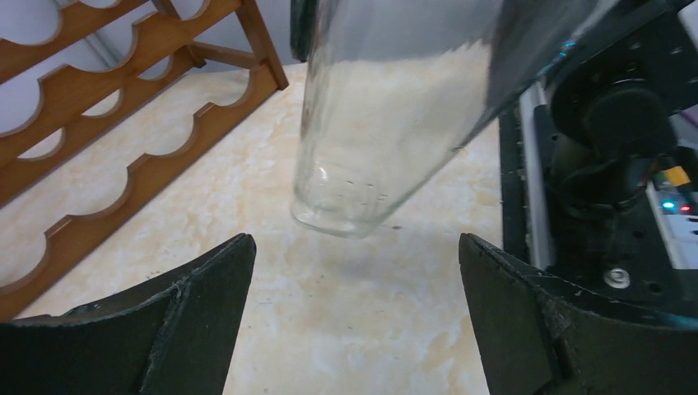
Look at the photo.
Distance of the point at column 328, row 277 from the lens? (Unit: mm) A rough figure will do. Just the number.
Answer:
292
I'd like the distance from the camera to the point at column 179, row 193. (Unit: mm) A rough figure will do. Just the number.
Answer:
402
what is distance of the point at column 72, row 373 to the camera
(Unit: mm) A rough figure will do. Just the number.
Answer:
57
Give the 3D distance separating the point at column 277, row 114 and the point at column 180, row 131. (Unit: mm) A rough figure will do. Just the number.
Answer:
145
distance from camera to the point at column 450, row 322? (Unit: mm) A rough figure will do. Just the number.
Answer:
249
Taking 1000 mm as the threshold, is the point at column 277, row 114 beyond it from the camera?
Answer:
No.
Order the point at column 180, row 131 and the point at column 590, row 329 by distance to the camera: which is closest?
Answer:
point at column 590, row 329
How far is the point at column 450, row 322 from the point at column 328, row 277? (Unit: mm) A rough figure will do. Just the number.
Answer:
101
